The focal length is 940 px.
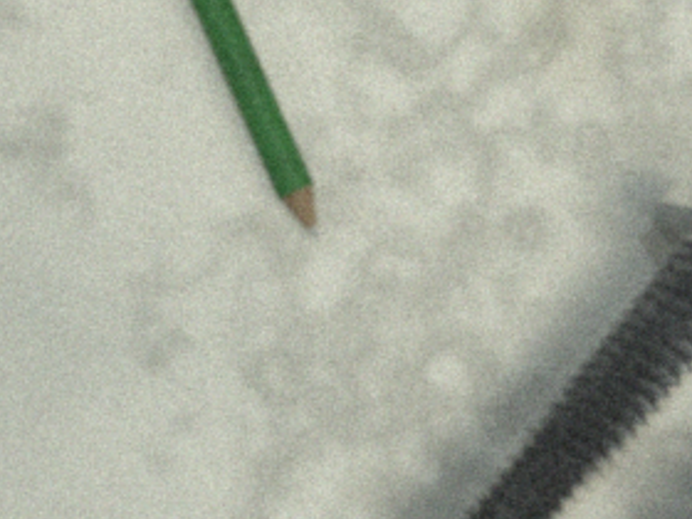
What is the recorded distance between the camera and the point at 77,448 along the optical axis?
0.176 metres

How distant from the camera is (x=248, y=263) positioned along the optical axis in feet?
0.589

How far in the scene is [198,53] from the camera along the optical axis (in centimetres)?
18.0

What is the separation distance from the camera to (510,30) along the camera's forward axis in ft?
0.606

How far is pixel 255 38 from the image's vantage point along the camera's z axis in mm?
181

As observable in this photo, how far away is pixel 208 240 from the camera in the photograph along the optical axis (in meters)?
0.179

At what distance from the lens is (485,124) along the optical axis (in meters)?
0.184

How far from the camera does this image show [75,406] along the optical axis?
0.176 meters

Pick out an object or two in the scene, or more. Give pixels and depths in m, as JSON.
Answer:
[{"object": "bolt", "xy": [621, 384], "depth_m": 0.163}]

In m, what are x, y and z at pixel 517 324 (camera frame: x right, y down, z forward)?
(0.033, 0.013, 0.183)
